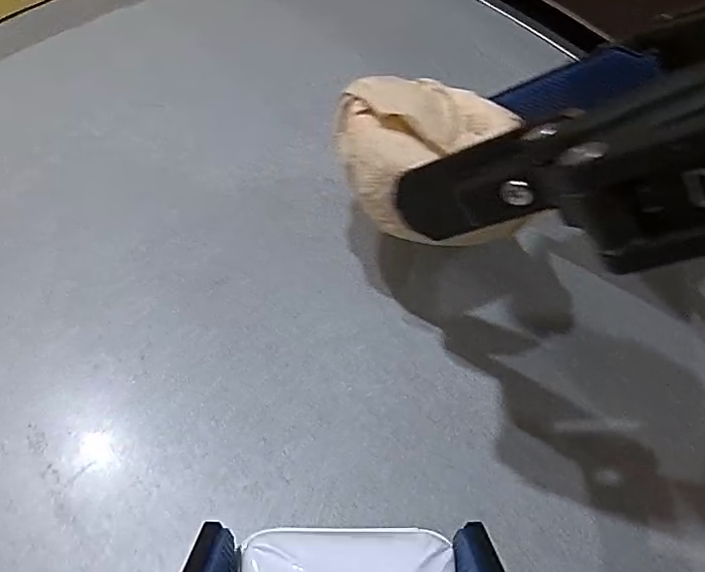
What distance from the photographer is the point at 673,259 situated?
0.08 meters

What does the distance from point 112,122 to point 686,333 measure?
22.2 cm

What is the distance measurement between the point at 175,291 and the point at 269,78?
113 millimetres

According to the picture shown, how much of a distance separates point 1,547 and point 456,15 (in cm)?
30.0

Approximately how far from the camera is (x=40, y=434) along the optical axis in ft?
0.48

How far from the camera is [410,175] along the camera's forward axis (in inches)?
5.59

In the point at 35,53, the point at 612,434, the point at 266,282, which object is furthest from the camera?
the point at 35,53

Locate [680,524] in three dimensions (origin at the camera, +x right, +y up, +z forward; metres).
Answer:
(0.092, -0.062, 0.144)

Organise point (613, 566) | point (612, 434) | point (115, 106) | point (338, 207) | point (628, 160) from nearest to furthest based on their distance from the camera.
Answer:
1. point (628, 160)
2. point (613, 566)
3. point (612, 434)
4. point (338, 207)
5. point (115, 106)

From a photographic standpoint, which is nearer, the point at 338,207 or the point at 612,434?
the point at 612,434

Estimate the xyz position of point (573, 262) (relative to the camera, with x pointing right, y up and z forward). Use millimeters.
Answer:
(73, 10, 197)

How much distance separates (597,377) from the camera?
17.0 cm

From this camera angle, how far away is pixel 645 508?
14.6 centimetres

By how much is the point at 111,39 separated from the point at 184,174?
0.11 metres

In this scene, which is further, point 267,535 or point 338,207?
point 338,207

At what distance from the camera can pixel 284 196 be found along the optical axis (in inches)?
8.00

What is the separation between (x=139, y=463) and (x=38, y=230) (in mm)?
94

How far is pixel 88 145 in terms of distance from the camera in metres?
0.22

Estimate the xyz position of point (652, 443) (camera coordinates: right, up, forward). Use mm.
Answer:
(87, -42, 158)

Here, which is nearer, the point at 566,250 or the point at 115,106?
the point at 566,250

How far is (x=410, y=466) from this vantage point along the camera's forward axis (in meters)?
0.15

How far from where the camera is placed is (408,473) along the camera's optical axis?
0.15 metres

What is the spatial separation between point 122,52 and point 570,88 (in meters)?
0.20
